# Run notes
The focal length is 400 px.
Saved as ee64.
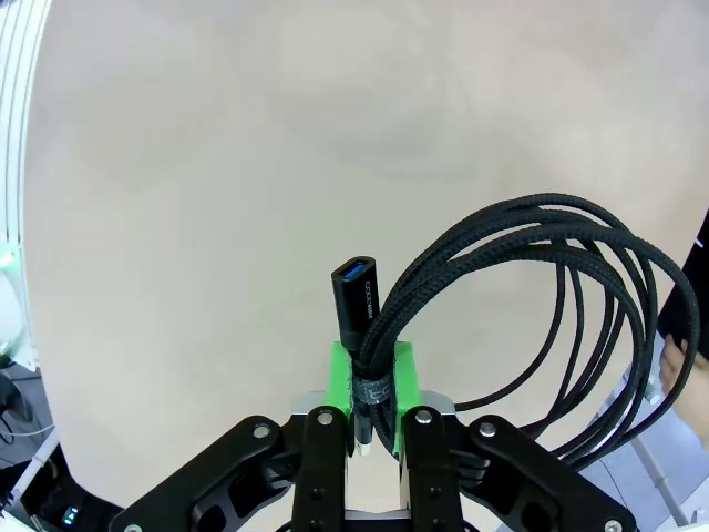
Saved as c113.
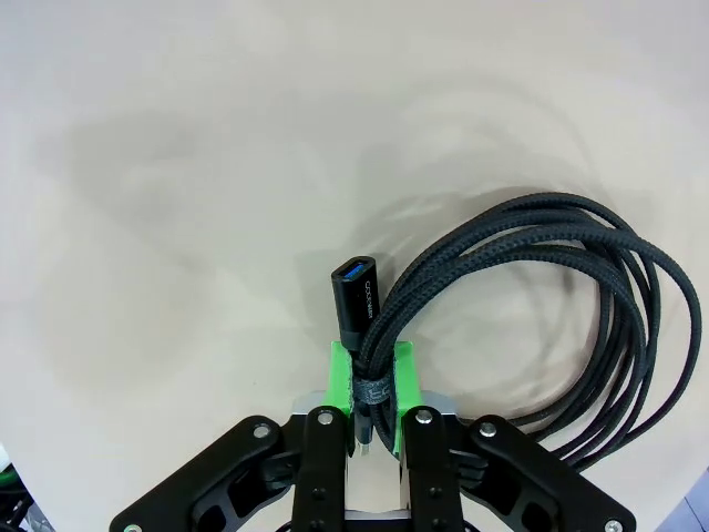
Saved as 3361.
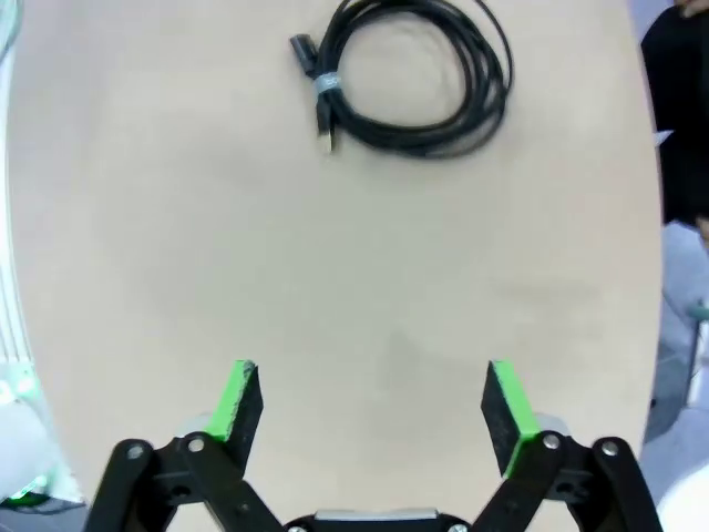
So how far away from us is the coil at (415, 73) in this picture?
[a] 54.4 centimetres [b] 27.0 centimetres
b
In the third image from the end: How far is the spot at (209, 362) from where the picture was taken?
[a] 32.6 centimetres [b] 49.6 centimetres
a
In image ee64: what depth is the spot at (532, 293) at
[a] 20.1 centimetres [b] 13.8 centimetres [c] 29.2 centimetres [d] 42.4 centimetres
c
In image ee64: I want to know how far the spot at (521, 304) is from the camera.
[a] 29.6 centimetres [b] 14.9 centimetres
a
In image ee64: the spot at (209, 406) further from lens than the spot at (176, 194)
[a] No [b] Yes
b
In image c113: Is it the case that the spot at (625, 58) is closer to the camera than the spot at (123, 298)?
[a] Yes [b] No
a
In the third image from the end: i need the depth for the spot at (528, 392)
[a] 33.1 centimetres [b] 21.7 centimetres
a
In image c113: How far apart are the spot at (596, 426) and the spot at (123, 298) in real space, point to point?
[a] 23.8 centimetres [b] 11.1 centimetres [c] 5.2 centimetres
a
